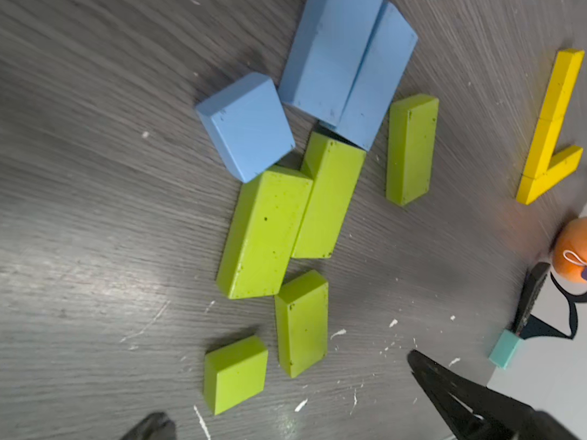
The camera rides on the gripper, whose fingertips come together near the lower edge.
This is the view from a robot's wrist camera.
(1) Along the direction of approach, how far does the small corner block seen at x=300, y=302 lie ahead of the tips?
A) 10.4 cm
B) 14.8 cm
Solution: A) 10.4 cm
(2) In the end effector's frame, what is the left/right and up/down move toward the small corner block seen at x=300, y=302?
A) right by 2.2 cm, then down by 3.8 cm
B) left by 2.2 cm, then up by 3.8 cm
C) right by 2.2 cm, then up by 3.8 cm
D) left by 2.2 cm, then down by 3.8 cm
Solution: D) left by 2.2 cm, then down by 3.8 cm
